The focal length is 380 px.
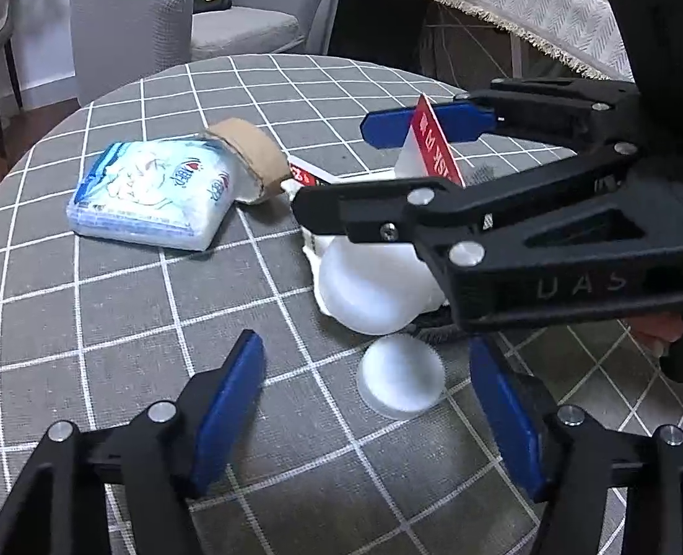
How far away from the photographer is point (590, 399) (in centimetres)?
14.0

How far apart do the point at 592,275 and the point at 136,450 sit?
0.099 meters

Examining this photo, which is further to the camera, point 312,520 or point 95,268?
point 95,268

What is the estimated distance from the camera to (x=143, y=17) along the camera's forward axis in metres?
0.564

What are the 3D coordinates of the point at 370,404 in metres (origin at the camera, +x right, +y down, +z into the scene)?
(0.010, 0.044, 0.127)

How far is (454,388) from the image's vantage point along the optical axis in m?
0.137

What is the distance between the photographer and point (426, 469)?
0.115 metres

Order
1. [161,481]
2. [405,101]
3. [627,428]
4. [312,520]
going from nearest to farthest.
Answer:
[161,481]
[312,520]
[627,428]
[405,101]

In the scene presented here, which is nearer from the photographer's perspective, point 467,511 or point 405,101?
point 467,511

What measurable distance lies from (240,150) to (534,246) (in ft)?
0.413

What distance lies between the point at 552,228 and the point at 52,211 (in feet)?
0.685

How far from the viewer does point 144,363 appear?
120 mm

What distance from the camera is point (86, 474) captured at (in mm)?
62

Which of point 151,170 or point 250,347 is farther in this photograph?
point 151,170

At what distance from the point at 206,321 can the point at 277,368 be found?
0.106ft

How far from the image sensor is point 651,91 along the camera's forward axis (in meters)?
0.079

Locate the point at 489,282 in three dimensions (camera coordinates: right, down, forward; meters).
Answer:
(0.028, 0.001, 0.069)

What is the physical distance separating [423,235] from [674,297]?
0.062m

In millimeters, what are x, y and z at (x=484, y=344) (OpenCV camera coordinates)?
(42, 20, 107)

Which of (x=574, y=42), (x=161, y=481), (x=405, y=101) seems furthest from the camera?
(x=574, y=42)

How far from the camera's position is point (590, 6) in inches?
20.56

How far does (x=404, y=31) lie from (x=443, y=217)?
5.586ft

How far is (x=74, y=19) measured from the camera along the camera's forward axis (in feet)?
2.157
